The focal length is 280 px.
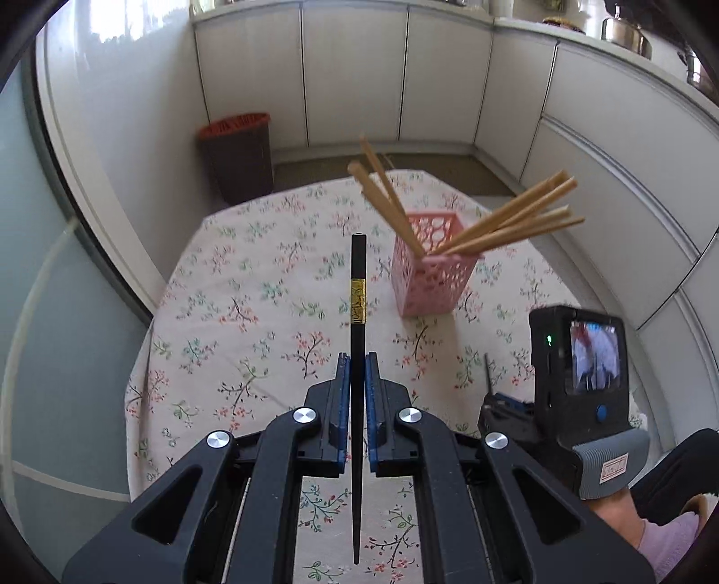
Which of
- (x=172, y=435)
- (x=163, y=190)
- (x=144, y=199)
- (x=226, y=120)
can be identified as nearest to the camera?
(x=172, y=435)

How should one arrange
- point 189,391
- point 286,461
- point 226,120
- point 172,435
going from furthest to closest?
point 226,120 > point 189,391 > point 172,435 > point 286,461

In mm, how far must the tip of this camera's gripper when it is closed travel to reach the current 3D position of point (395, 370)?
166

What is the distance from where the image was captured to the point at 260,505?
1.71 inches

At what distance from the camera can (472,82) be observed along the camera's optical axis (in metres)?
0.90

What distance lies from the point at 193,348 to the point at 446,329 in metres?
0.31

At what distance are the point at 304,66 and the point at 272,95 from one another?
0.554ft

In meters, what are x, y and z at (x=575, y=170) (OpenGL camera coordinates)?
(0.712, 0.407, -0.635)

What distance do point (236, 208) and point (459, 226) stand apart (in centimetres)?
38.4

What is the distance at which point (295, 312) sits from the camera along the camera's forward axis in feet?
1.08

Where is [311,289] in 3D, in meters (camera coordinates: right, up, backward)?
(-0.061, 0.006, -0.352)

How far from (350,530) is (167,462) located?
200mm

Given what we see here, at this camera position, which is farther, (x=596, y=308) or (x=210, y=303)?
(x=596, y=308)

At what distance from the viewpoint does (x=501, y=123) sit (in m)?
0.92

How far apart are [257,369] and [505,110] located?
4.175ft

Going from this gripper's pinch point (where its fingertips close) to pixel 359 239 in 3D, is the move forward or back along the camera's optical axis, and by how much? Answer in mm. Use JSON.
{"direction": "back", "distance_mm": 21}

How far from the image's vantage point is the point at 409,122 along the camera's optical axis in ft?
3.45

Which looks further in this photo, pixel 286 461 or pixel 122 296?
pixel 122 296

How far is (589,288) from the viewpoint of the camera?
0.71m

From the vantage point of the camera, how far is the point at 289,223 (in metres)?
0.43

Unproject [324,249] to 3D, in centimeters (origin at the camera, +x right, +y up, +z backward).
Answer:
(-5.0, 6.5, -39.5)

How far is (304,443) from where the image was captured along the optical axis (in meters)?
0.07

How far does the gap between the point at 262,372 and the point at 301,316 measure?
3.28 inches

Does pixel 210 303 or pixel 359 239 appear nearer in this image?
pixel 359 239

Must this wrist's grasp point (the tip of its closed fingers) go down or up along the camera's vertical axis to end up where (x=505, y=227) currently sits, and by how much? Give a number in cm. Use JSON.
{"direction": "up", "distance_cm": 9.1}

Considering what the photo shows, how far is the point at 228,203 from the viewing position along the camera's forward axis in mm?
933

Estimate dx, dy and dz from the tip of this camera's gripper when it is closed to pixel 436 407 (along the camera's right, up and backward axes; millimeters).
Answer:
(79, -80, -129)
